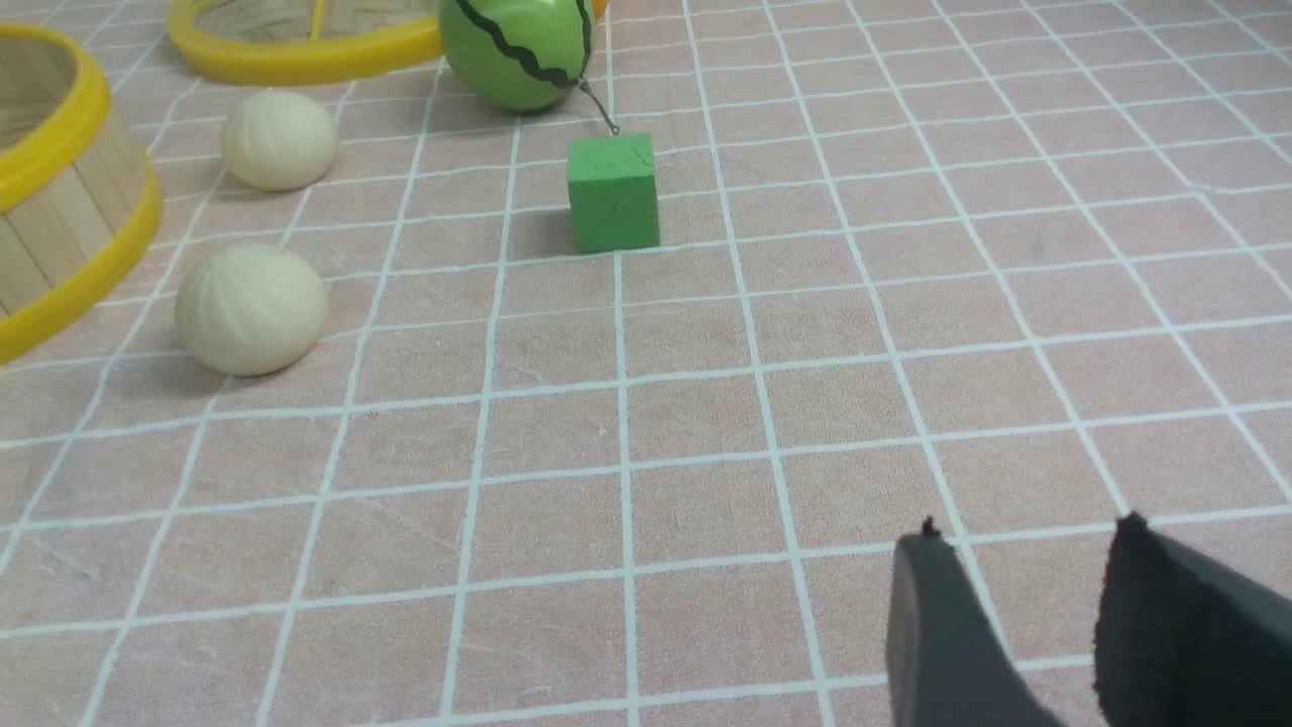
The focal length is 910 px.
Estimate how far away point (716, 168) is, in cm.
42.0
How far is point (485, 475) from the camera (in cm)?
29.5
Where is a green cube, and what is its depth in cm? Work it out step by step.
Pixel: (612, 160)
Edge pixels: (607, 137), (618, 248)
Span in the image = √((618 - 607)² + (248 - 137)²) = 112 px
Actual span ≈ 4.7 cm
Depth = focal length × actual span / span in the image = 910 × 4.7 / 112 = 38.2 cm
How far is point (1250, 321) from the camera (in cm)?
31.8
